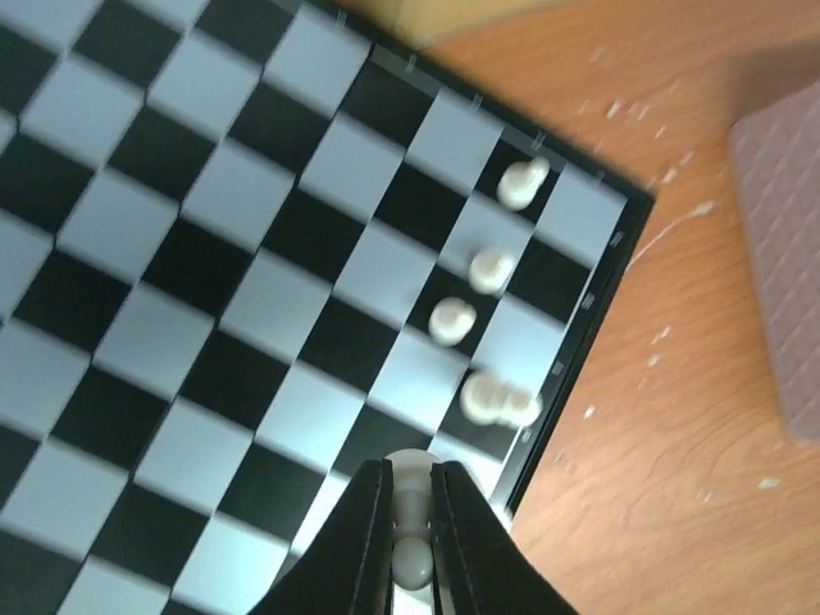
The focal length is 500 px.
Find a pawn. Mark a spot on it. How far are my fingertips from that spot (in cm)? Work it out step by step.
Where the fingertips would meet: at (413, 492), depth ~ 9.5 cm
Pawn: at (519, 185), depth ~ 20.2 cm
Ahead = object depth - fingertip depth = 20.2 - 9.5 = 10.7 cm
Right of the fingertips ~ 4.5 cm
Down from the fingertips ~ -8.5 cm
Total distance = sqrt(ahead**2 + right**2 + down**2) = sqrt(10.7**2 + 4.5**2 + (-8.5)**2) = 14.4 cm
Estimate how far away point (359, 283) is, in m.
0.20
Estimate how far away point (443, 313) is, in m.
0.20
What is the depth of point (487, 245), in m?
0.21
